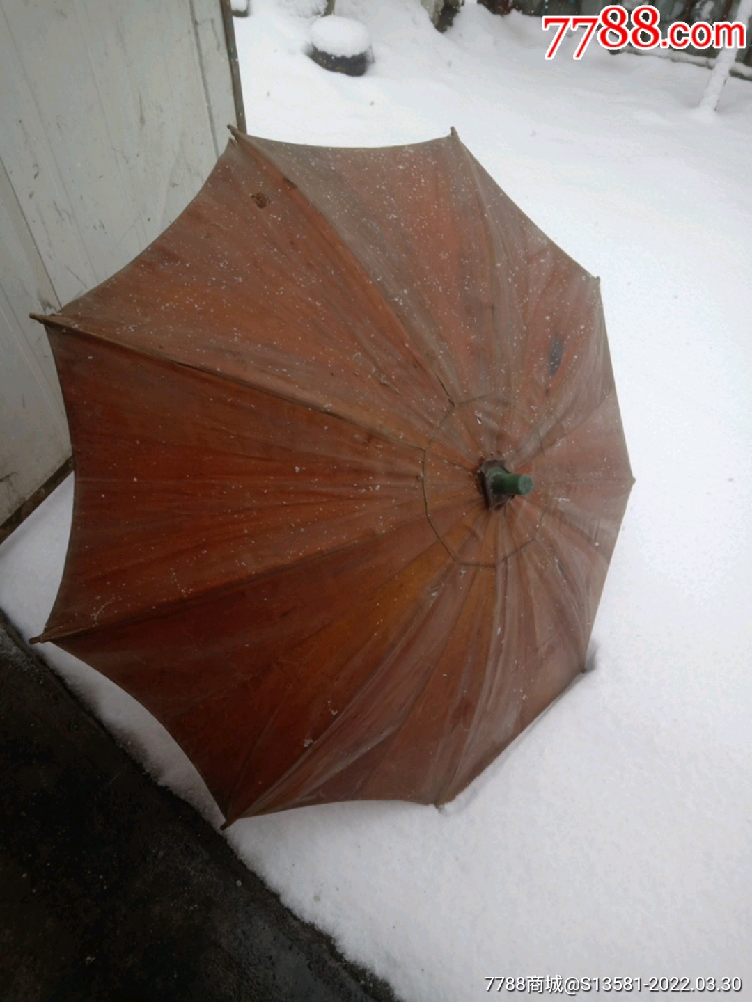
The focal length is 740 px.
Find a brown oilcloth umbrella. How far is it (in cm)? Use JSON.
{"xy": [339, 473], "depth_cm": 99.7}
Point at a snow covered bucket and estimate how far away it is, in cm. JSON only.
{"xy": [340, 44], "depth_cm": 294.2}
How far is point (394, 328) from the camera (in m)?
1.061
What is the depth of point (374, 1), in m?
3.506
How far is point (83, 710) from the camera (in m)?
1.470
